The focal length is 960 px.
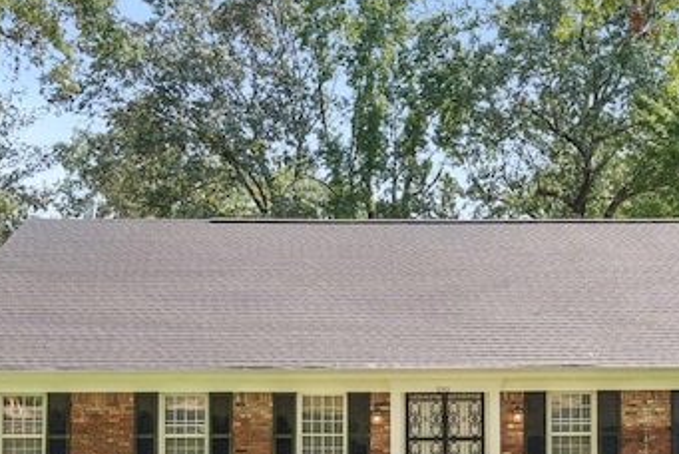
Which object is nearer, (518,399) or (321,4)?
(518,399)

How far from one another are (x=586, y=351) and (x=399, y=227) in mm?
6428

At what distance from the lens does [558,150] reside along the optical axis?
116ft

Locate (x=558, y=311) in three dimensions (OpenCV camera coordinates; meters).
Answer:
(4.10, 1.57, 17.68)

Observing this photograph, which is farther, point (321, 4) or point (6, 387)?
point (321, 4)

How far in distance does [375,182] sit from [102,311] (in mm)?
17912

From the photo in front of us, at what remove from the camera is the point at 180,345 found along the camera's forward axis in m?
17.1

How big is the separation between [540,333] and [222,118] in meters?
19.6

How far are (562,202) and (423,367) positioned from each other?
21191 mm

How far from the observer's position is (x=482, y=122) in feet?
113

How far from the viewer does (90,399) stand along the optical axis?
16.7 meters

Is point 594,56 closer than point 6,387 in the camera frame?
No

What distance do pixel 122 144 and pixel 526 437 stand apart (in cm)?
2193

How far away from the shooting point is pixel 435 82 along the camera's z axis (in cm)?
3453

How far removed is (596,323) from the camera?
675 inches

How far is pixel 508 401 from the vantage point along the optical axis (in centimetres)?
1622

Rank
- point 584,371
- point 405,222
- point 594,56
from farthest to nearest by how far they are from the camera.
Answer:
point 594,56 → point 405,222 → point 584,371

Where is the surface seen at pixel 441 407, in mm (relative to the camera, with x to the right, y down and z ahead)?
(1819, 3234, 17029)

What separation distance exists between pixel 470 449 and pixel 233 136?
1965 centimetres

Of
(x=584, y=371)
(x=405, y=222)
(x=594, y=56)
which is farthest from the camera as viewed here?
(x=594, y=56)

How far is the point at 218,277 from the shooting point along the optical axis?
19521mm

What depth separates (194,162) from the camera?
113ft

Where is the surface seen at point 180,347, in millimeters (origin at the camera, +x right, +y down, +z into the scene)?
(-2767, 2115, 17043)
